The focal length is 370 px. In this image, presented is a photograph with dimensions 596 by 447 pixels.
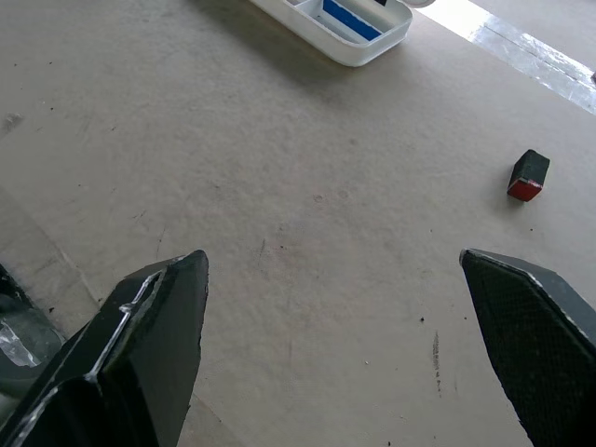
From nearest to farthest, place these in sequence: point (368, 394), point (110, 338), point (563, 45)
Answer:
point (110, 338) → point (368, 394) → point (563, 45)

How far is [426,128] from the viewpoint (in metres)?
0.246

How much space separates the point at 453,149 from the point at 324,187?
0.315 ft

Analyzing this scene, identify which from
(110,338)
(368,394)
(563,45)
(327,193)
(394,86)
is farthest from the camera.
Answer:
(563,45)

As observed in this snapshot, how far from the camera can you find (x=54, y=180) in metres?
0.193

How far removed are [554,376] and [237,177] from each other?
0.173 meters

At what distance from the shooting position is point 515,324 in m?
0.076

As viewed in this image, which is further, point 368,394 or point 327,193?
point 327,193

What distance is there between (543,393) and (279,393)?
0.114m

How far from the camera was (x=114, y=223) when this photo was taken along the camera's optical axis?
187 millimetres

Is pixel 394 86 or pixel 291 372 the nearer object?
pixel 291 372

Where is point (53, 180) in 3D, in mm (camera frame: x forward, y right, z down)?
(193, -130, -24)

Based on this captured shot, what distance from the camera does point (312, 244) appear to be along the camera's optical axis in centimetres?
19.5

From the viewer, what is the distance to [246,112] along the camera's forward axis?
0.231 m

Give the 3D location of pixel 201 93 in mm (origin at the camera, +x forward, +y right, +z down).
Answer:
(233, -60, -85)

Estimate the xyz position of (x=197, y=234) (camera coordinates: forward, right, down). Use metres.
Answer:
(0.190, -0.051, 0.004)

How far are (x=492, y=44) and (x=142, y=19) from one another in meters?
0.277

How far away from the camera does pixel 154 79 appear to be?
234mm

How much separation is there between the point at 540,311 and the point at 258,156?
0.173m

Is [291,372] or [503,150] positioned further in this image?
[503,150]

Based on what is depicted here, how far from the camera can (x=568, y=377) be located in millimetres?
62

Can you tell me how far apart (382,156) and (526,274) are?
0.539 ft

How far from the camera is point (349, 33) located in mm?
274
